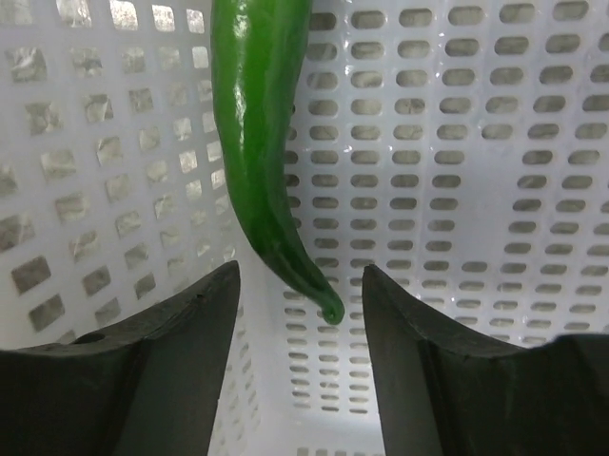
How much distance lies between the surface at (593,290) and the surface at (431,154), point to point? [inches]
About 3.7 inches
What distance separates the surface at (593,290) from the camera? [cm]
About 15.7 centimetres
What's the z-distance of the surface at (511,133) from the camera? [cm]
About 13.5 centimetres
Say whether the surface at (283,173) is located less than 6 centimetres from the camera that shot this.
No
